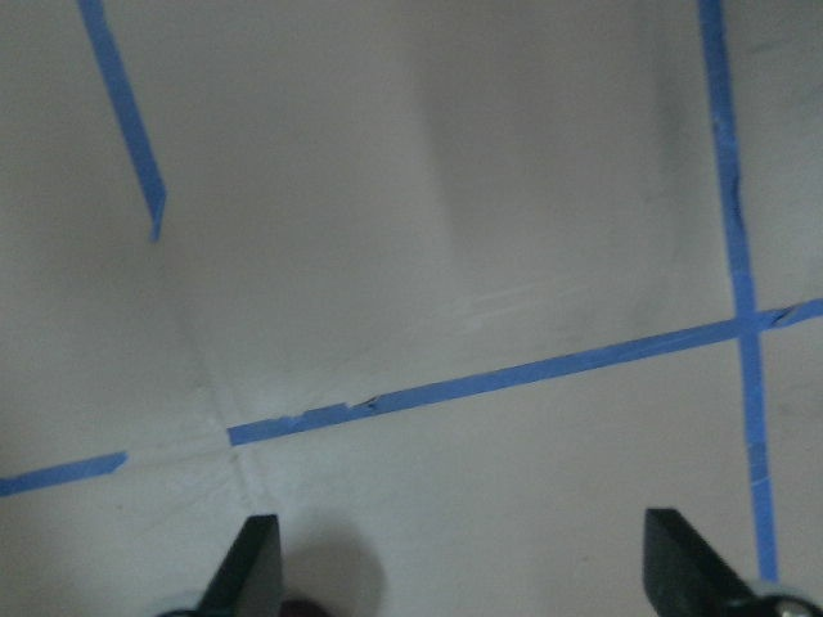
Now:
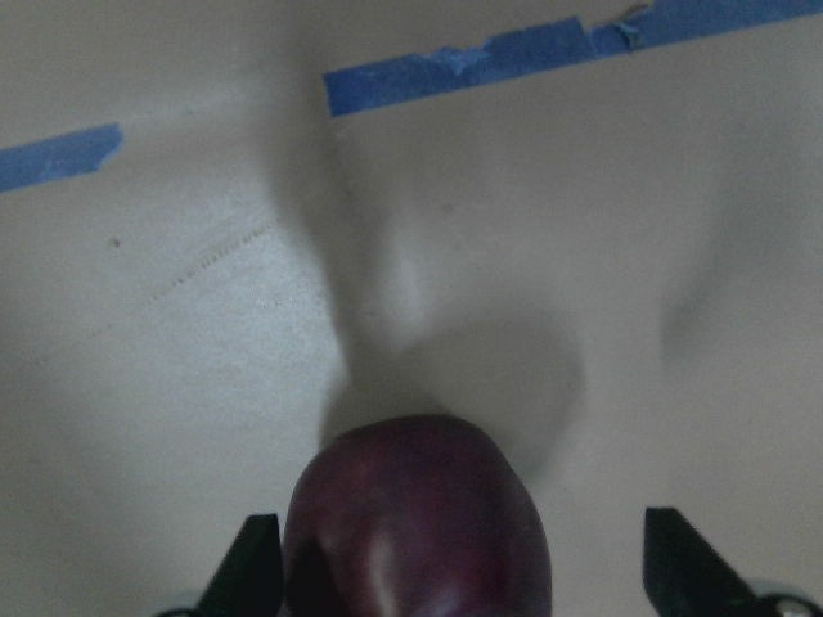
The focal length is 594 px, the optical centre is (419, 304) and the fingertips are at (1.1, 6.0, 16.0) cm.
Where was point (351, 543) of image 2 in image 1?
out of view
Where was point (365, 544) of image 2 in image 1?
out of view
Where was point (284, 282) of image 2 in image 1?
[210, 525]
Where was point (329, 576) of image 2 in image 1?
out of view
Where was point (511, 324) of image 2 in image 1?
[337, 545]
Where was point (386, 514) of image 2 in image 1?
out of view
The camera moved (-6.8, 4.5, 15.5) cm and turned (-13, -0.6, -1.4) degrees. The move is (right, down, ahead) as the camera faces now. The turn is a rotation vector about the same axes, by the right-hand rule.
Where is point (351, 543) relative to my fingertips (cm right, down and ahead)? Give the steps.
In image 1: out of view, so can't triangulate
Depth ≈ 14.3 cm
Right of the camera = (x - centre x) × depth / focal length = (351 - 419) × 14.3 / 594 = -1.6 cm
Down from the camera = (y - centre y) × depth / focal length = (543 - 304) × 14.3 / 594 = 5.8 cm
From the fingertips = (right, down, depth) - fingertips = (-1.6, 5.8, 14.3) - (1.1, 6.0, 16.0) = (-2.7, -0.2, -1.7) cm
Between the fingers? maybe
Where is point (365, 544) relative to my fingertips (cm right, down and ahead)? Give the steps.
In image 1: out of view, so can't triangulate
Depth ≈ 14.1 cm
Right of the camera = (x - centre x) × depth / focal length = (365 - 419) × 14.1 / 594 = -1.3 cm
Down from the camera = (y - centre y) × depth / focal length = (544 - 304) × 14.1 / 594 = 5.7 cm
From the fingertips = (right, down, depth) - fingertips = (-1.3, 5.7, 14.1) - (1.1, 6.0, 16.0) = (-2.4, -0.3, -1.9) cm
Between the fingers? maybe
